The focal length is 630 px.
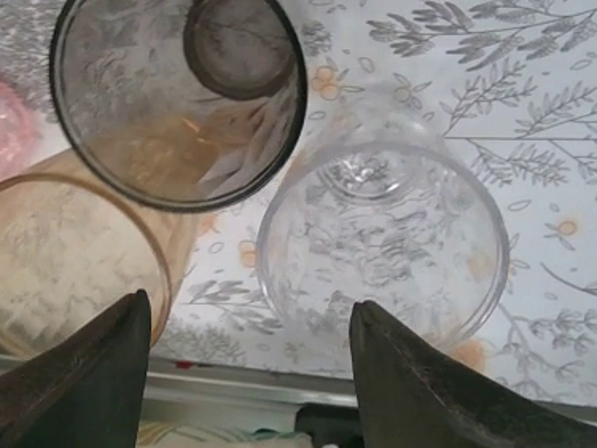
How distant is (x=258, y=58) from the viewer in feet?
1.058

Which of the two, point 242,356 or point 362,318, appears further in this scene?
point 242,356

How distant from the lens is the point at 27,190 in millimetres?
211

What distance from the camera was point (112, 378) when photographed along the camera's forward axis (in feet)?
0.351

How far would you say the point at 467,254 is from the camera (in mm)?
211

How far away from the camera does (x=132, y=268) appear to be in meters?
0.220

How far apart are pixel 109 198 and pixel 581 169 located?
0.807 ft

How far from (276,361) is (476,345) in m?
0.122

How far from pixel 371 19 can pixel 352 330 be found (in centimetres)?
21.3

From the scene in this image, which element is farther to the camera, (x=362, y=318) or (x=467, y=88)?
(x=467, y=88)

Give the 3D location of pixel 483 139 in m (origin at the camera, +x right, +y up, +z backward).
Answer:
(0.095, 0.044, -0.331)

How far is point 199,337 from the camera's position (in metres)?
0.392

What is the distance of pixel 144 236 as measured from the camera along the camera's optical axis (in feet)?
0.706

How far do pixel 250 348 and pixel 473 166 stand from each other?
17.2 centimetres

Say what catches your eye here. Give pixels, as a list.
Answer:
- smoky glass (179,72)
- clear glass (382,241)

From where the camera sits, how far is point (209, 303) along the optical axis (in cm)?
38.2

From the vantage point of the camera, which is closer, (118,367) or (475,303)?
(118,367)

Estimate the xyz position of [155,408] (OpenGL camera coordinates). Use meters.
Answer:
(-0.097, -0.125, -0.415)
